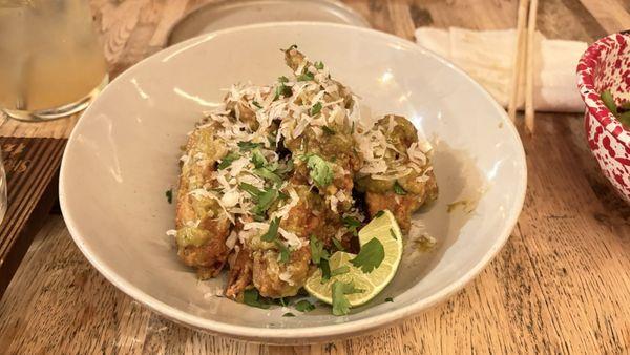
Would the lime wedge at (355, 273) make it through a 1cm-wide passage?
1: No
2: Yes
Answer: 1: No
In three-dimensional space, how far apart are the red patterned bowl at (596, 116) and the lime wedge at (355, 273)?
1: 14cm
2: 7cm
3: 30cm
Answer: 1: 14cm
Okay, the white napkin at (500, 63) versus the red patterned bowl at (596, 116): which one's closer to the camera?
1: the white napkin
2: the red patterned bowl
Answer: 2: the red patterned bowl
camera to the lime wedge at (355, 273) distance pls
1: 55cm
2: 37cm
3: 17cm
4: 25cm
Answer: 2: 37cm
